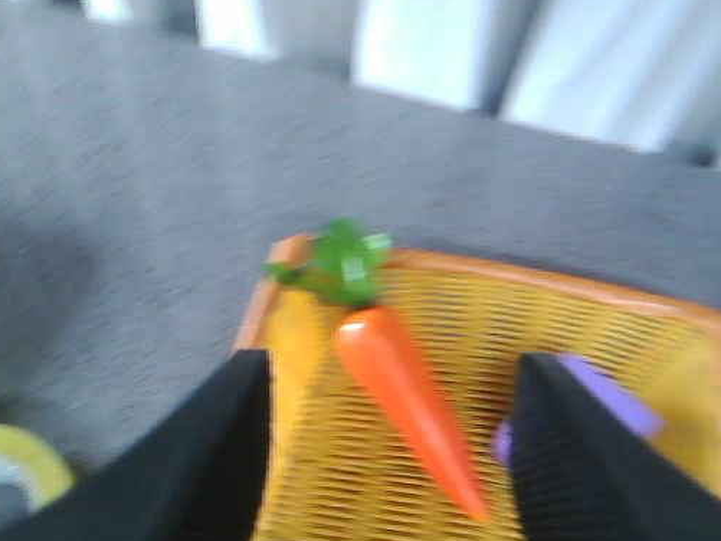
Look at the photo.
I'd like the distance from the camera to point (494, 82).
(A) 342 millimeters
(B) 569 millimeters
=> (B)
Calculate the distance from point (71, 469) to point (69, 528).
(A) 732 millimeters
(B) 403 millimeters
=> (B)
What's the depth of point (98, 533) in this frame?
(A) 66 millimeters
(B) 46 millimeters
=> (A)
